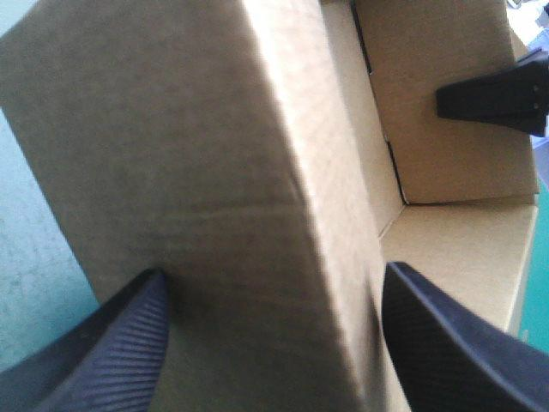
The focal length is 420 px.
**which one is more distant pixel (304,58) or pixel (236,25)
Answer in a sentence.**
Comparing pixel (304,58) with pixel (236,25), the object at greater depth is pixel (304,58).

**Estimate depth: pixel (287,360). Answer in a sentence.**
The depth of pixel (287,360) is 0.102 meters.

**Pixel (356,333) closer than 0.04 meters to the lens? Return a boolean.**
false

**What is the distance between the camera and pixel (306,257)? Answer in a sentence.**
Relative to the camera, pixel (306,257) sits at a depth of 0.086 meters.

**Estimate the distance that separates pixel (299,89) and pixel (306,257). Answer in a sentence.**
Pixel (306,257) lies at a distance from pixel (299,89) of about 0.036 meters.

